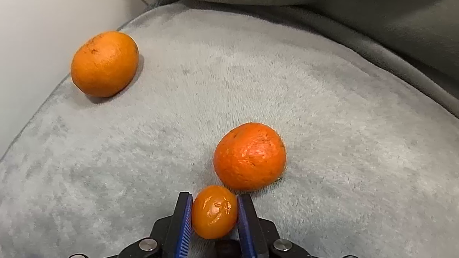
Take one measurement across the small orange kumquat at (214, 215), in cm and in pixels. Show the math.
Real size ~ 3.0 cm
Edges: (214, 185), (214, 239)
Apparent size = 239 - 185 = 54 px
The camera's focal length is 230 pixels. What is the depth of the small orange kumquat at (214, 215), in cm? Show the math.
Distance = focal length * real size / apparent size = 230 * 3.0 / 54 = 12.8 cm
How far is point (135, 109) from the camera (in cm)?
19.5
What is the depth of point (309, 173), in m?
0.133
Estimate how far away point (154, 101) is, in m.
0.194
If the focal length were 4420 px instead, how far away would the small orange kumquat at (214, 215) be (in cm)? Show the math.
Distance = focal length * real size / apparent size = 4420 * 3.0 / 54 = 245.6 cm
